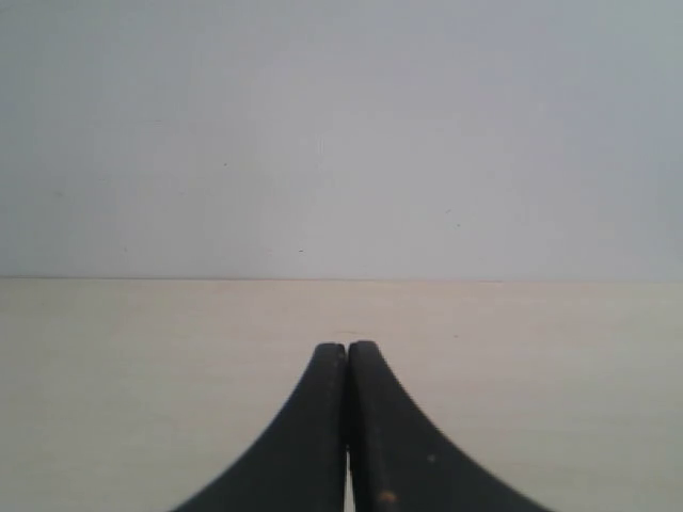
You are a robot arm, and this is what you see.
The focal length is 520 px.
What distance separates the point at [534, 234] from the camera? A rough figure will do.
669 millimetres
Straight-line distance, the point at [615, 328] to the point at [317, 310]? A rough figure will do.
322 millimetres
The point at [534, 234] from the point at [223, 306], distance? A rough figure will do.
395 millimetres
